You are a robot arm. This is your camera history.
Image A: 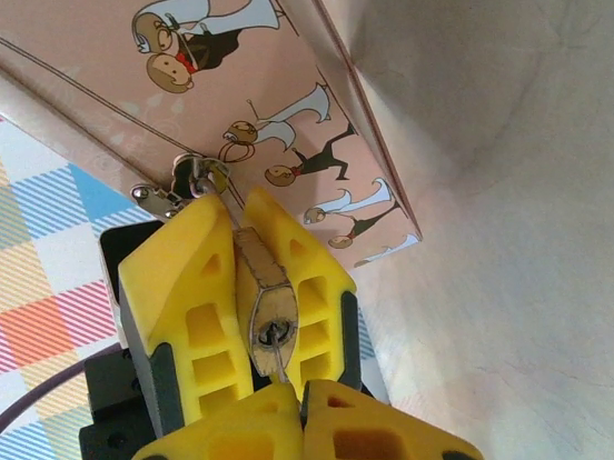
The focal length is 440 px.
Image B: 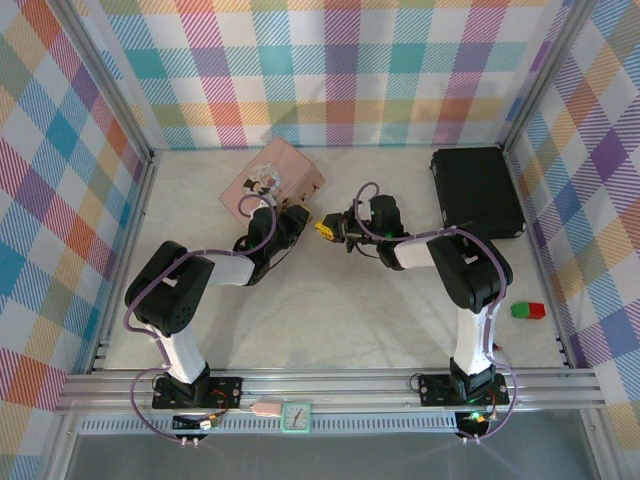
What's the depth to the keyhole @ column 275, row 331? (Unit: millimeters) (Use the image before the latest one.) 109 mm
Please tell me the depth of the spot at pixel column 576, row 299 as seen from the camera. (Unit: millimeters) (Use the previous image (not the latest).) 171 mm
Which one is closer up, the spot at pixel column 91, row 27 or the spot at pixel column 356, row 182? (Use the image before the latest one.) the spot at pixel column 91, row 27
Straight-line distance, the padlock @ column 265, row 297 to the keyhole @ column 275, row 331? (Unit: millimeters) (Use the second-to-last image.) 12 mm
